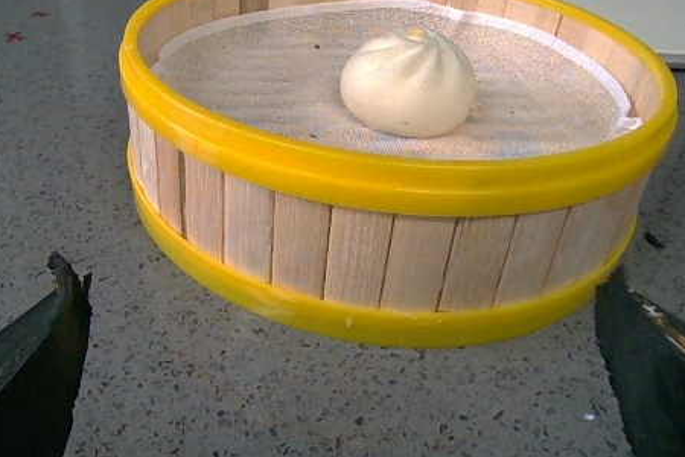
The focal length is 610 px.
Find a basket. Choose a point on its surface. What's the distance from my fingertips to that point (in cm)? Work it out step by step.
Where the fingertips would meet: pixel (335, 303), depth ≈ 10.2 cm
Basket: pixel (366, 249), depth ≈ 17.7 cm
Ahead = object depth - fingertip depth = 17.7 - 10.2 = 7.5 cm
Right of the fingertips ≈ 1.5 cm
Down from the fingertips ≈ 0.0 cm
Straight-line distance = √(ahead² + right² + down²) = √(7.5² + 1.5² + 0.0²) = 7.6 cm
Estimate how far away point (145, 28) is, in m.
0.253
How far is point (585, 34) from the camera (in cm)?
28.8
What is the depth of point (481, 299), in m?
0.186
